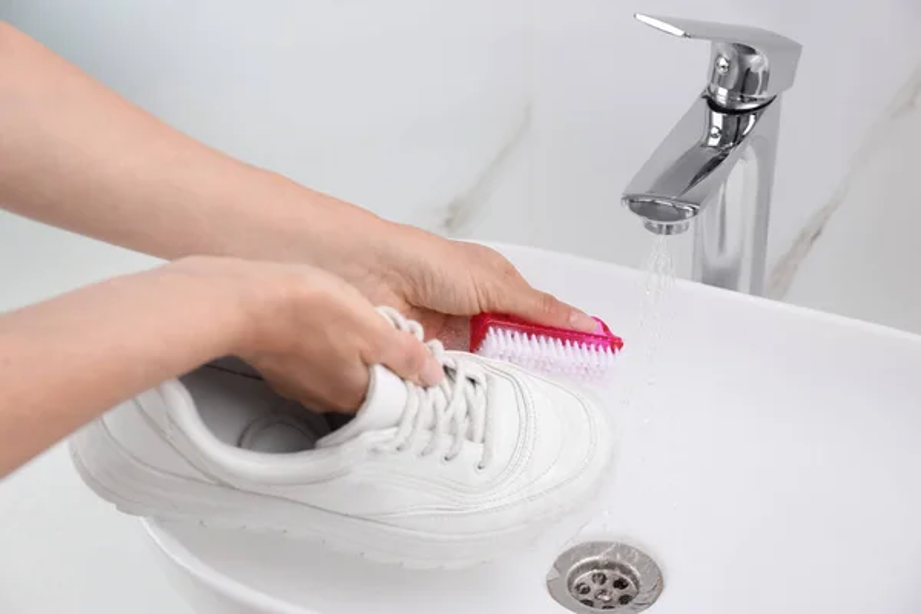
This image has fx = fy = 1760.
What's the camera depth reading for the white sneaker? Approximately 0.833 meters.
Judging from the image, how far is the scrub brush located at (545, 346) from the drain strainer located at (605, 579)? Approximately 0.136 meters.
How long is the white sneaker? Approximately 0.257 meters.
